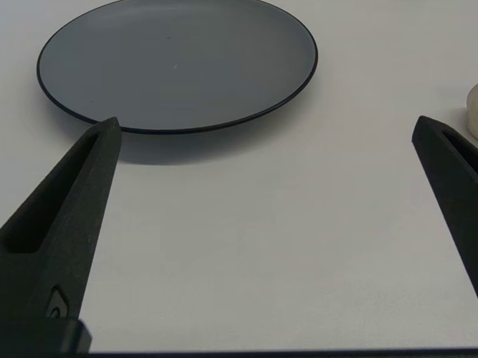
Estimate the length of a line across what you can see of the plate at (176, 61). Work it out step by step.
True size ≈ 21.6 cm
Opposite edges: (36, 67), (317, 58)
Size in the image = √((317 - 36)² + (67 - 58)²) = 281 px
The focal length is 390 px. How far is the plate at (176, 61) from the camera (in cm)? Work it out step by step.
Depth = focal length · true size / size in the image = 390 · 21.6 / 281 = 30.0 cm
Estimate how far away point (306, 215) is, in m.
0.222
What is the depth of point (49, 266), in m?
0.069
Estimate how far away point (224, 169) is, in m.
0.248
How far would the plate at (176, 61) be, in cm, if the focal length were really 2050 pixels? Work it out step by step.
Depth = focal length · true size / size in the image = 2050 · 21.6 / 281 = 157.6 cm
